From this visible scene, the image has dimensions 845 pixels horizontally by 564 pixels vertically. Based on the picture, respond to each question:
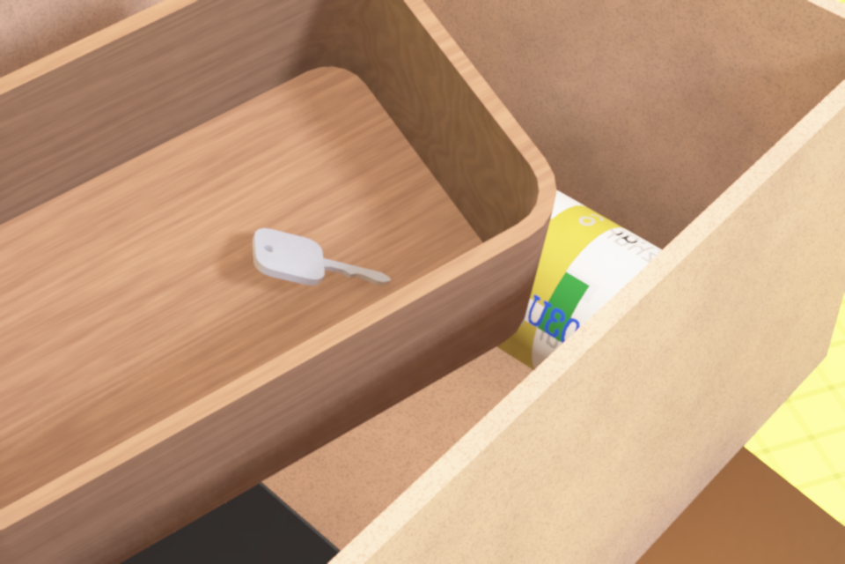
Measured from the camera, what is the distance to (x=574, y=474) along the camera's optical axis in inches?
22.79

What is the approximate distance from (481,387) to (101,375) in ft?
0.581

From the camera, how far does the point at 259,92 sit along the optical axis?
68.3 centimetres

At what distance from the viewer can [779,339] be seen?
692 millimetres

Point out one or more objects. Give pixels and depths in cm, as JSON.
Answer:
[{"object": "key", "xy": [302, 260], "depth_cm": 63.9}]

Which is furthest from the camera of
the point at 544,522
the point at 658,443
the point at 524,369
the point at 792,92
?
the point at 524,369

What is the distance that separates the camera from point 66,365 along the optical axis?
0.629 meters

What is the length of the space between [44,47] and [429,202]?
0.178 meters

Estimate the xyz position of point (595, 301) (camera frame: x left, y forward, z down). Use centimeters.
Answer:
(-6.6, 69.2, 0.8)

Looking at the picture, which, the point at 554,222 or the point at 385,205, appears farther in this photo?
the point at 554,222

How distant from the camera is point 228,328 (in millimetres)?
640

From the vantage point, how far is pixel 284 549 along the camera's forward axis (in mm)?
674

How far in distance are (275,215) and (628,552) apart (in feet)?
0.592

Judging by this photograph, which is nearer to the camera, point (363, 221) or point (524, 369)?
point (363, 221)

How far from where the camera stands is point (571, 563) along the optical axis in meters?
0.623

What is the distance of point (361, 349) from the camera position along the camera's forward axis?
0.571 meters

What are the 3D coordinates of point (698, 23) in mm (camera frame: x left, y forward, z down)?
(-106, 695, -99)

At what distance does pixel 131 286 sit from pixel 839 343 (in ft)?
1.008
